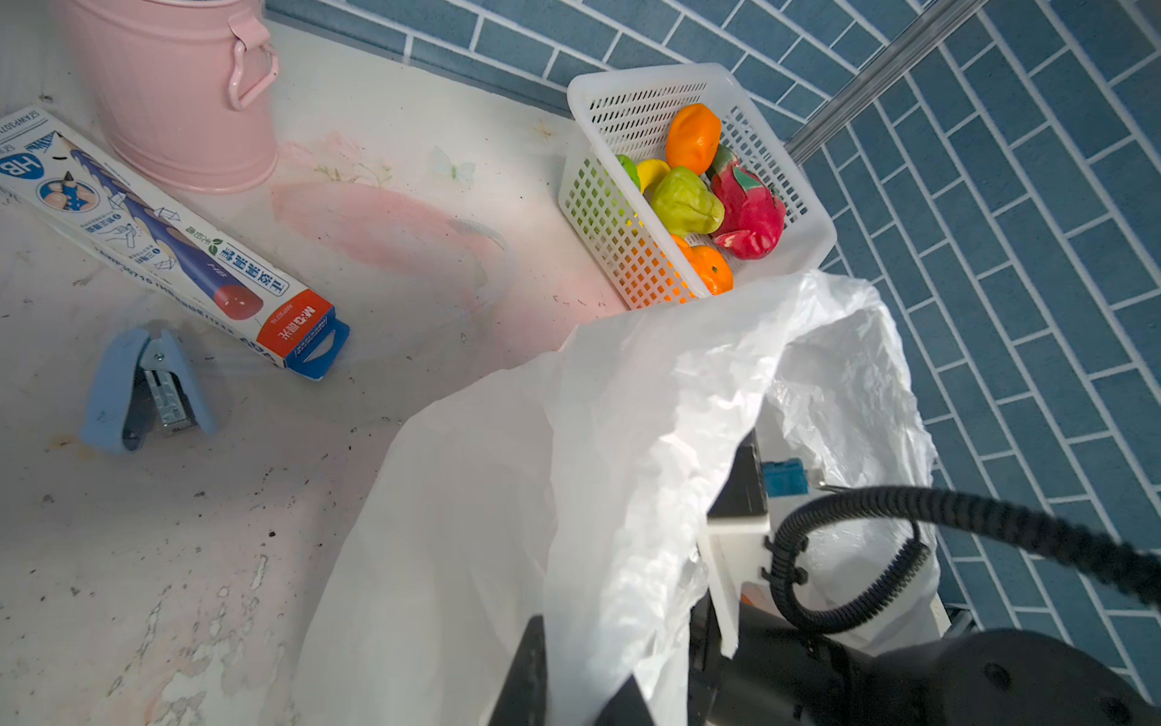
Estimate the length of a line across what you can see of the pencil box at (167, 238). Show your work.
Actual size ≈ 5.0 cm
Endpoints: (141, 280), (187, 208)
Size in pixels = sqrt((187 - 141)^2 + (280 - 208)^2) = 85 px
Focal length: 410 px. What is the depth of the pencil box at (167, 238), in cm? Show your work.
Depth = focal length * actual size / size in pixels = 410 * 5.0 / 85 = 24.1 cm
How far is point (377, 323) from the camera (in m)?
0.305
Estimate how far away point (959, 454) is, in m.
0.586
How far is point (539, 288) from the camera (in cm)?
39.5
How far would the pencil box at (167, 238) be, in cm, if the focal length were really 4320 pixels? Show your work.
Depth = focal length * actual size / size in pixels = 4320 * 5.0 / 85 = 254.1 cm
